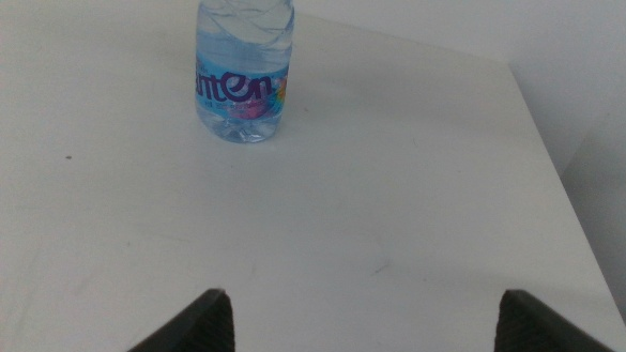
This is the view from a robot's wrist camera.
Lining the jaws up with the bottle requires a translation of 0.075 m left and 0.031 m up.
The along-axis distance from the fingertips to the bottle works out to 0.244 m.
